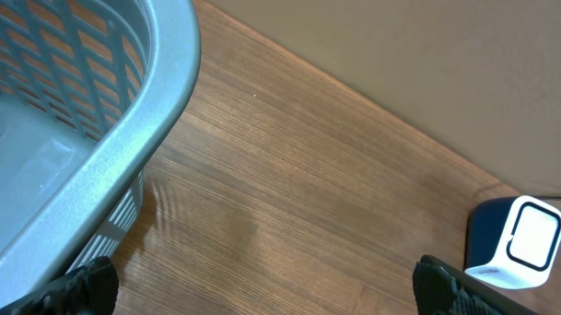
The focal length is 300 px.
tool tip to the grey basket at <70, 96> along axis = 0.201 metres
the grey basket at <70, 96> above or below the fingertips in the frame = above
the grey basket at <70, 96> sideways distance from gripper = 0.180 metres to the left
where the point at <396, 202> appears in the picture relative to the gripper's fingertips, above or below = above
